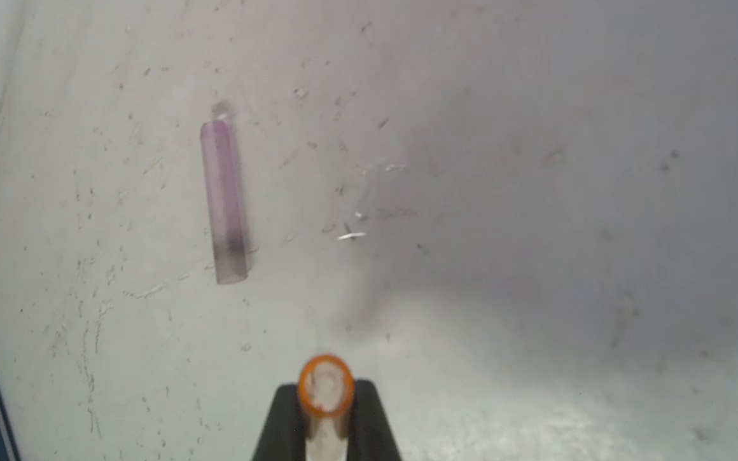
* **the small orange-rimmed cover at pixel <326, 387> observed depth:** 10 centimetres
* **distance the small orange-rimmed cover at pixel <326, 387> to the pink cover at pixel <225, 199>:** 6 centimetres
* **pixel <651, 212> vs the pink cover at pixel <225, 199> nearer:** pixel <651, 212>
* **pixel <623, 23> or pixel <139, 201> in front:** pixel <623, 23>
